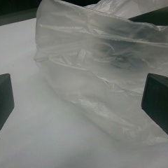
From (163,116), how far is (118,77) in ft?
0.25

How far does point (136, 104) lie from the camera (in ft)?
0.45

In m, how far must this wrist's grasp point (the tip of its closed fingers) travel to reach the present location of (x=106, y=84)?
0.04

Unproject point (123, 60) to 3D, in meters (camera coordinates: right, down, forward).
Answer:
(0.039, -0.023, 0.156)

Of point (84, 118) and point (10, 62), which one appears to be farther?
point (10, 62)

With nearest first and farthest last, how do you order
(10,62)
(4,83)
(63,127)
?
(4,83) → (63,127) → (10,62)

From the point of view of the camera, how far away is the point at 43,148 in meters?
0.15

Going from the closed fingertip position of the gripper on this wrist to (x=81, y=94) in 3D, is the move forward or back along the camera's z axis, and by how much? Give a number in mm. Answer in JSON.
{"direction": "forward", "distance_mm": 51}

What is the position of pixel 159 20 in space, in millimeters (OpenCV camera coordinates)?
(109, -92, 232)

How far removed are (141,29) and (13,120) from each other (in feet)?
0.54

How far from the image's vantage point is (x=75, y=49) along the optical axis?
164 mm

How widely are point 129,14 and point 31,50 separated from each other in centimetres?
22.5

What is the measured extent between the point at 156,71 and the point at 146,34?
0.04 meters

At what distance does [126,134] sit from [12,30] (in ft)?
1.19

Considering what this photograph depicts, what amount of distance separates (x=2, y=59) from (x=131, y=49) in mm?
222

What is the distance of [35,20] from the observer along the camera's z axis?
428mm

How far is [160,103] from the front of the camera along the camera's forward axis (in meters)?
0.09

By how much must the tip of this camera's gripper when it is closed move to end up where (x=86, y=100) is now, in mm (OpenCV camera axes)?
(5, 15, 48)

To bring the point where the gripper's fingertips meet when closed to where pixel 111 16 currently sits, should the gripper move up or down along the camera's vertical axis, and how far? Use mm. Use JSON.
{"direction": "up", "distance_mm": 65}

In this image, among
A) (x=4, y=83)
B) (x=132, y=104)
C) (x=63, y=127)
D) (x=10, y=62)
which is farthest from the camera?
(x=10, y=62)

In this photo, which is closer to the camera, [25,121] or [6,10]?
[25,121]

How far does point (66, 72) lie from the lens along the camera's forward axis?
0.539 ft

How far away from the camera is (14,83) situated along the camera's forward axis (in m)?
0.21

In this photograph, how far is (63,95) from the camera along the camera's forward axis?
0.573ft

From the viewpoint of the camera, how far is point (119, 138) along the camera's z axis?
15.5 centimetres

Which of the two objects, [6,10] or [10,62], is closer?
[10,62]

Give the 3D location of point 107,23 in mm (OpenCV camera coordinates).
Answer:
(22, -57, 147)
